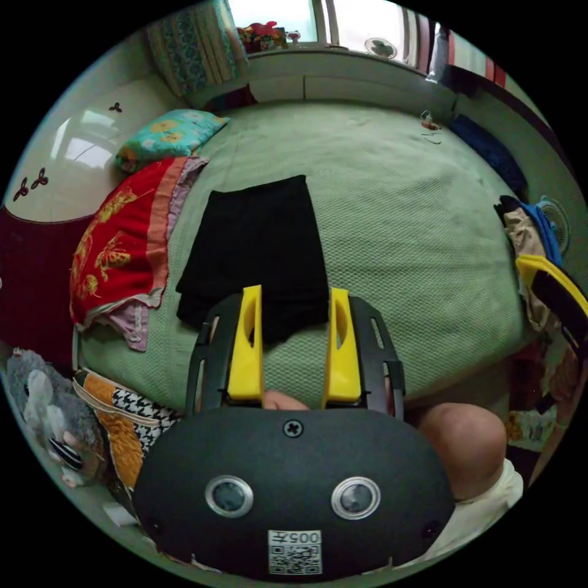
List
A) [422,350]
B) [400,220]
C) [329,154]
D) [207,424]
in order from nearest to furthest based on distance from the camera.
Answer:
[207,424] → [422,350] → [400,220] → [329,154]

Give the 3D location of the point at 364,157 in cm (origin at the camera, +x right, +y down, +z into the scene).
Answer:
(21.5, -45.8, 41.6)

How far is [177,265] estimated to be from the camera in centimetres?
36.7

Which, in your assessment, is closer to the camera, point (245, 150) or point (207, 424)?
point (207, 424)

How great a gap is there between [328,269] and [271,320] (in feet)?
0.462

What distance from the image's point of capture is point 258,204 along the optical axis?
1.228ft

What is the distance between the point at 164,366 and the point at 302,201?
485 mm

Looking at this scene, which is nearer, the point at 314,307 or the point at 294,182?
the point at 314,307

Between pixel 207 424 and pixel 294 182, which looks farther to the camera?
pixel 294 182

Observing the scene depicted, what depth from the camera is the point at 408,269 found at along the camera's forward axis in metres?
0.308

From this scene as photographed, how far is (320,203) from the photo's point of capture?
0.367 metres

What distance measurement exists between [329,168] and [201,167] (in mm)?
503

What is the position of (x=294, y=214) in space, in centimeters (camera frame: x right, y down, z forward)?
(-0.5, -18.9, 35.4)

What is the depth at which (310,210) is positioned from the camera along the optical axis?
0.357m

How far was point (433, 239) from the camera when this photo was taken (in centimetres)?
31.7

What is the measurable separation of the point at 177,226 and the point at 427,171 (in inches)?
32.78

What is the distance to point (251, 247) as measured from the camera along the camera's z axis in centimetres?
33.6

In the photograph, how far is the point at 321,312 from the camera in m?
0.297

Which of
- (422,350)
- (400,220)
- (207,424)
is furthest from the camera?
(400,220)

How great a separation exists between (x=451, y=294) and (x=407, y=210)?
0.748 feet

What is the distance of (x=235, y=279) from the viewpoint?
0.315 meters

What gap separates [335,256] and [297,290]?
0.101m

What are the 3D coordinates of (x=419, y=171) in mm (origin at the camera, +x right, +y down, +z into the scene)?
(408, -429, 385)
